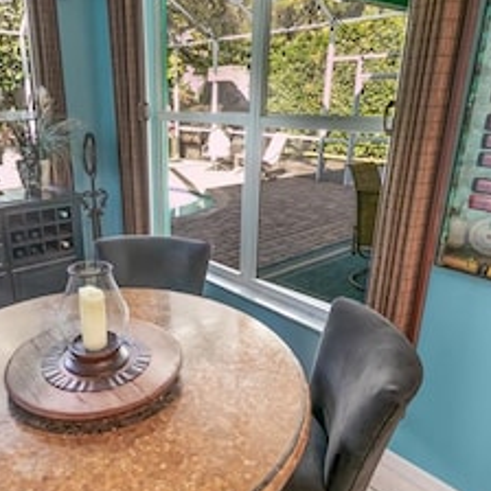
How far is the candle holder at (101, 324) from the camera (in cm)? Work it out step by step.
Endpoints: (95, 259), (95, 391)
True span ≈ 33.6 cm
Apparent span = 391 - 259 = 132 px
Focal length ≈ 460 px
Depth = focal length × true span / apparent span = 460 × 33.6 / 132 = 117.1 cm
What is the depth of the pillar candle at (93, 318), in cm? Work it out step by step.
Endpoints: (90, 285), (95, 351)
True span ≈ 16.2 cm
Apparent span = √((95 - 90)² + (351 - 285)²) = 66 px
Depth = focal length × true span / apparent span = 460 × 16.2 / 66 = 112.9 cm
